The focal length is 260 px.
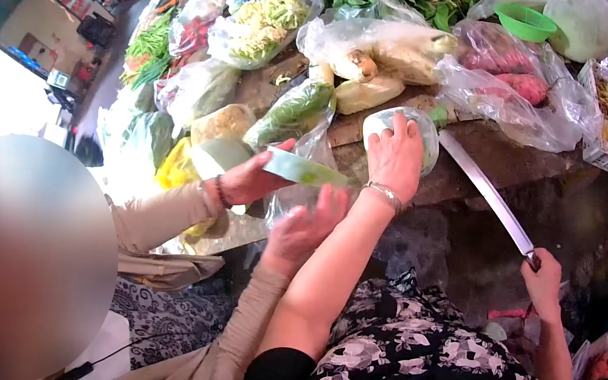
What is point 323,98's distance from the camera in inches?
20.08

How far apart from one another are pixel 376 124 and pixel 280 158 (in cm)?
17.5

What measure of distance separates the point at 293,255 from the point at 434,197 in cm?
31.1

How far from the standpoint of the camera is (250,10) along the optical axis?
0.725 metres

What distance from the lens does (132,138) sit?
0.746 metres

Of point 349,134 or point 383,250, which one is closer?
point 349,134

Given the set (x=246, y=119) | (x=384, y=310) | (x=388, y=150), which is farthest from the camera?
(x=246, y=119)

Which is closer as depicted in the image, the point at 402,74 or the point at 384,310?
the point at 384,310

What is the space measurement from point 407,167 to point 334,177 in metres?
0.105

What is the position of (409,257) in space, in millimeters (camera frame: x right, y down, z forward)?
(471, 309, 1070)

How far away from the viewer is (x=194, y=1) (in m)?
0.940

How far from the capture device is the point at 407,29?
43.7 cm

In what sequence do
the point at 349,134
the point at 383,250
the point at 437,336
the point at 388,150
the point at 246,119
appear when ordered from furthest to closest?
the point at 383,250 → the point at 246,119 → the point at 349,134 → the point at 388,150 → the point at 437,336

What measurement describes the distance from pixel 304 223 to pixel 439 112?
38.8 centimetres

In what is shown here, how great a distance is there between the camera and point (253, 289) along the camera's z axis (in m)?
0.385

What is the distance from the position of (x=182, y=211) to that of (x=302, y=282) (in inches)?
9.60

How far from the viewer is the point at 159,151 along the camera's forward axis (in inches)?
29.93

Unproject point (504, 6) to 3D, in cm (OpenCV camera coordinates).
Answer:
(48.8, -47.2, 37.4)

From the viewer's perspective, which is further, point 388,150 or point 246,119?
point 246,119

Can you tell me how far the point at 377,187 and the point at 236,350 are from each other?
0.314 metres

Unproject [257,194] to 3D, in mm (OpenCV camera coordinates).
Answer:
(-87, 9, 477)

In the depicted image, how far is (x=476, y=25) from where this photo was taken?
0.409 m

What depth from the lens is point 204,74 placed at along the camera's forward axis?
725 mm
